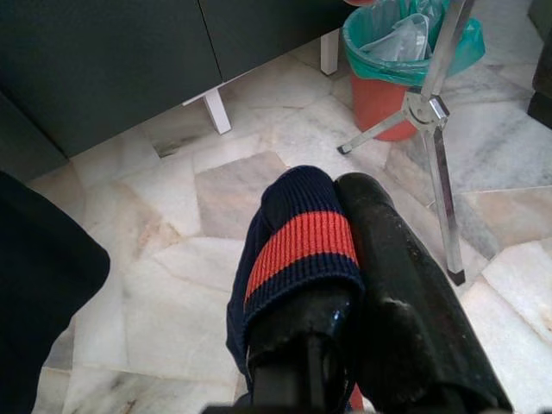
Looking at this photo, what's the depth of the surface at [454, 235]?
A) 62.6 cm
B) 38.9 cm
Answer:
A
Looking at this photo, what's the depth of the surface at [467, 97]?
A) 92.7 cm
B) 23.4 cm
C) 46.6 cm
Answer:
A
Let me know the depth of the surface at [204, 156].
A) 93.0 cm
B) 45.5 cm
Answer:
A
If I'm looking through this camera, how far away is the surface at [192, 384]?
A) 64.3 cm
B) 29.3 cm
Answer:
A
Depth of the surface at [421, 53] from the viewer?
A) 74.4 cm
B) 35.8 cm
C) 154.9 cm
Answer:
A
